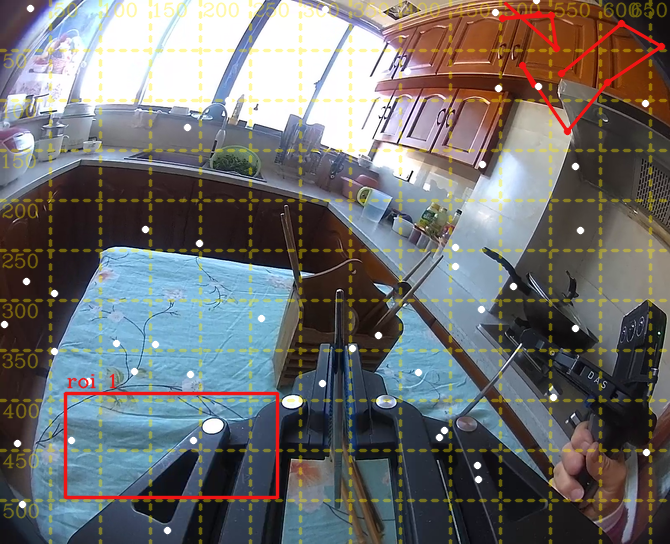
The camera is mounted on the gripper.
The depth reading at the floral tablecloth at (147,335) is 0.3 m.
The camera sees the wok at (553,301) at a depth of 0.5 m.
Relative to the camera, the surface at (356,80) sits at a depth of 1.6 m.
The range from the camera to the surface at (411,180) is 1.6 m.
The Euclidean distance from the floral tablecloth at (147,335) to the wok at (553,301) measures 0.9 m.
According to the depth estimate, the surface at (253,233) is 1.3 m from the camera.
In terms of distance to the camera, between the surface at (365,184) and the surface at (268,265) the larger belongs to the surface at (365,184).
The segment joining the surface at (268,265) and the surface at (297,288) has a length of 1.2 m.
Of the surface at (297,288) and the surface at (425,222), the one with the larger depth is the surface at (425,222).
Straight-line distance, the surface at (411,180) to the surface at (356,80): 1.0 m.
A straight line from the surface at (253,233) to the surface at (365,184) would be 0.8 m long.
